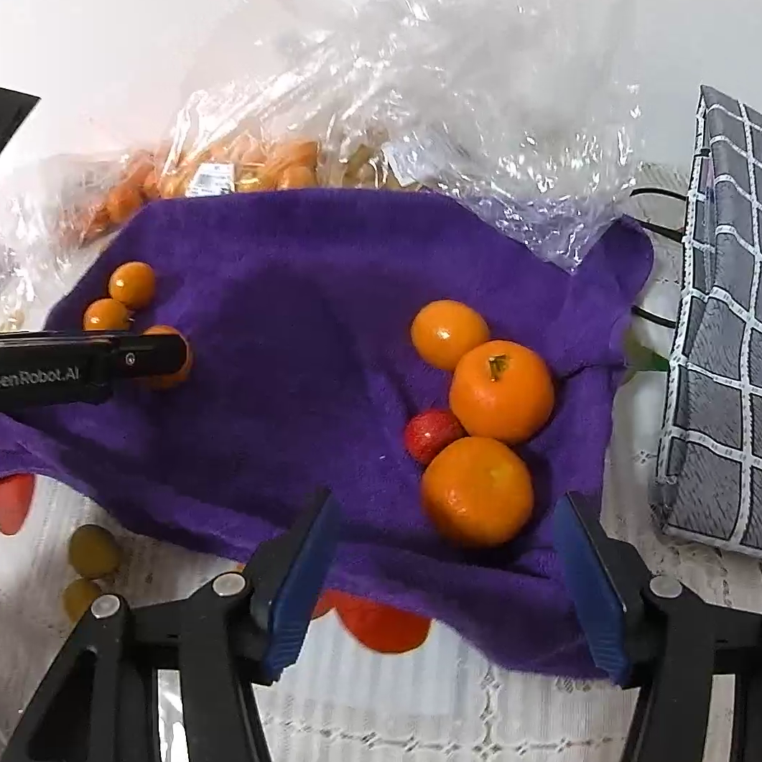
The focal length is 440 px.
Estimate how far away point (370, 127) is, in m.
0.27
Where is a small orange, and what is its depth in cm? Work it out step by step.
Location: (449, 333)
Edge pixels: (419, 355), (472, 309)
Size in the image = sqrt((472 - 419)^2 + (355 - 309)^2) = 70 px
Real size ≈ 3.2 cm
Distance = focal length * real size / size in the image = 440 * 3.2 / 70 = 20.1 cm
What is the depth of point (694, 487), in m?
0.15
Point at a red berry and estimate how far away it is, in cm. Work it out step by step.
Location: (433, 434)
Edge pixels: (407, 451), (453, 415)
Size in the image = sqrt((453 - 407)^2 + (451 - 415)^2) = 58 px
Real size ≈ 2.3 cm
Distance = focal length * real size / size in the image = 440 * 2.3 / 58 = 17.4 cm
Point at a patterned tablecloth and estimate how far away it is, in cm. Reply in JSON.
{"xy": [475, 725], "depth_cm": 12.4}
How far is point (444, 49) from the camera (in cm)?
22.5
